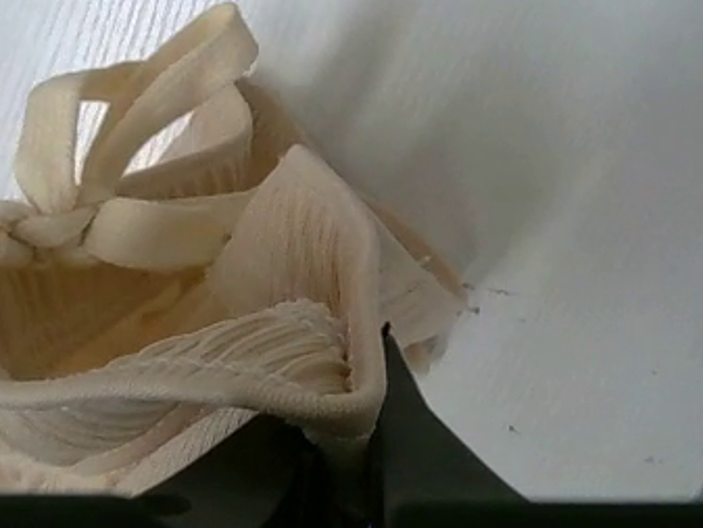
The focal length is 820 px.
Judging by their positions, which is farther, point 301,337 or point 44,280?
point 44,280

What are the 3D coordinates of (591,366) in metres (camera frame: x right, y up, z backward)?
(0.095, -0.040, -0.318)

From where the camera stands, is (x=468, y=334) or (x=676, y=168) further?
(x=468, y=334)

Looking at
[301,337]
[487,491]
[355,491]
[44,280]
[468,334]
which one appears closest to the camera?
[487,491]

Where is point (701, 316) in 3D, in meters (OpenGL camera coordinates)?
(0.136, -0.020, -0.309)

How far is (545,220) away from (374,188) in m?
0.065

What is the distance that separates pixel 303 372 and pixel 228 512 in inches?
2.11

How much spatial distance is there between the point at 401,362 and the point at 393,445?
38 mm

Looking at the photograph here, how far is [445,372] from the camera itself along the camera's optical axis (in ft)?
1.057

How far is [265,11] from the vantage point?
0.288 meters

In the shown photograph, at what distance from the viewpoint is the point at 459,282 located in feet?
1.022

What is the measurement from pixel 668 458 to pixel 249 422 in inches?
10.72

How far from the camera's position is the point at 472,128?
0.967 feet

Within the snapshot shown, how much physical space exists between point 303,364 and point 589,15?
203mm

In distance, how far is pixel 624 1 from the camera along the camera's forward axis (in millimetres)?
279

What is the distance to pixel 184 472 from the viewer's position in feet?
0.288

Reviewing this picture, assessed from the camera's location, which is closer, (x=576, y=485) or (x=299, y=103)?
(x=299, y=103)

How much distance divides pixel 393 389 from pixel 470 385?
8.41 inches

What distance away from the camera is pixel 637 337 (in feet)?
1.027

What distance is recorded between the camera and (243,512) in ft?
0.242

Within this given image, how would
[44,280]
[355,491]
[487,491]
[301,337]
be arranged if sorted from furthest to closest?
1. [44,280]
2. [301,337]
3. [355,491]
4. [487,491]

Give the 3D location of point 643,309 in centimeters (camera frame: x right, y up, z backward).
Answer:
(11.3, -1.8, -31.0)

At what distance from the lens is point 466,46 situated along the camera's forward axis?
0.941 ft
